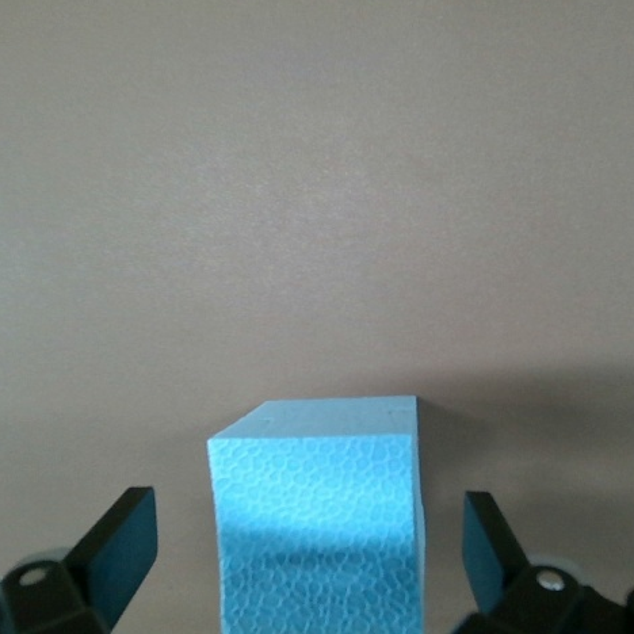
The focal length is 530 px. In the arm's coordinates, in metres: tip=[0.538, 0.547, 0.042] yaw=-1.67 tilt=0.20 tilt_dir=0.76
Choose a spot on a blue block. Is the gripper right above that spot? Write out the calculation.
Blue block: pixel (317, 519)
Going straight down, the gripper lands at: (314, 501)
Gap right in the picture ~ 0.005 m
Gap up in the picture ~ 0.002 m
Picture right, in the arm's axes = (cos(yaw), sin(yaw)) = (cos(-1.67), sin(-1.67)) = (-0.099, -0.995)
Picture up, in the arm's axes = (-sin(yaw), cos(yaw)) = (0.995, -0.099)
Move = gap right * picture right + gap up * picture up = 0.005 * (-0.099, -0.995) + 0.002 * (0.995, -0.099) = (0.001, -0.005) m
New position = tip + move = (0.538, 0.547) + (0.001, -0.005) = (0.539, 0.542) m
Length of the move = sqrt(0.001**2 + (-0.005)**2) = 0.005 m
Lined up (within 0.02 m)? 0.005 < 0.02, so yes
